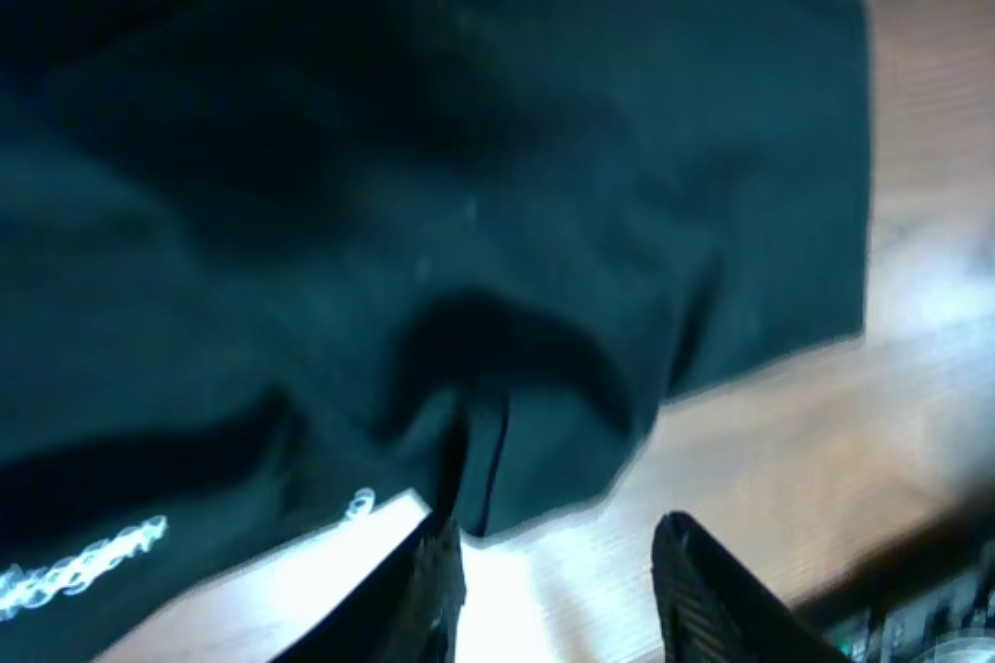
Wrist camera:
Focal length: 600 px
nearer to end effector the black T-shirt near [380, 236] vs the white logo near [21, 590]: The black T-shirt
